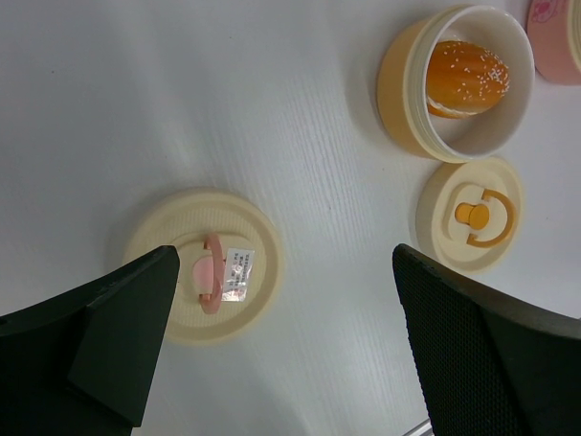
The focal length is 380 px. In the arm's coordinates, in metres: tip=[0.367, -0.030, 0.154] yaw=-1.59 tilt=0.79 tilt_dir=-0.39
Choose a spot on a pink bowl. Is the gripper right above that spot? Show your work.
Pink bowl: at (554, 16)
Spot straight below the gripper: (225, 210)
Gap right in the image ≈ 0.287 m
Gap up in the image ≈ 0.154 m
Image right, in the arm's axes = (cos(yaw), sin(yaw)) = (cos(-1.59), sin(-1.59)) = (-0.019, -1.000)
Image up, in the arm's axes = (-sin(yaw), cos(yaw)) = (1.000, -0.019)
Move = gap right · image right + gap up · image up = 0.287 · (-0.019, -1.000) + 0.154 · (1.000, -0.019) = (0.149, -0.290) m
Goal = tip + move = (0.367, -0.030) + (0.149, -0.290) = (0.516, -0.320) m
Distance to move = √(0.149² + (-0.290)²) = 0.326 m
Lined up (within 0.02 m)? 0.326 ≥ 0.02, so no
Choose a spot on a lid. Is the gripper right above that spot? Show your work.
Lid: at (210, 224)
Spot straight below the gripper: (225, 210)
Gap right in the image ≈ -0.011 m
Gap up in the image ≈ -0.010 m
Image right, in the arm's axes = (cos(yaw), sin(yaw)) = (cos(-1.59), sin(-1.59)) = (-0.019, -1.000)
Image up, in the arm's axes = (-sin(yaw), cos(yaw)) = (1.000, -0.019)
Move = gap right · image right + gap up · image up = -0.011 · (-0.019, -1.000) + (-0.010) · (1.000, -0.019) = (-0.010, 0.011) m
Goal = tip + move = (0.367, -0.030) + (-0.010, 0.011) = (0.357, -0.019) m
Distance to move = √((-0.010)² + 0.011²) = 0.015 m
Lined up (within 0.02 m)? 0.015 < 0.02, so yes
